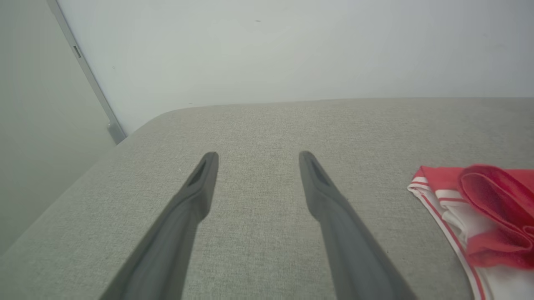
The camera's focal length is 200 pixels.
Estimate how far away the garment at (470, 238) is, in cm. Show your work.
True size ≈ 9.6 cm
Edges: (470, 166), (470, 284)
Size in the image = 284 - 166 = 118 px
Distance from the camera = focal length * true size / size in the image = 200 * 9.6 / 118 = 16.3 cm
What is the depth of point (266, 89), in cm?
66.7
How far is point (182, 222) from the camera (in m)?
0.068
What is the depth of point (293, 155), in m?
0.289
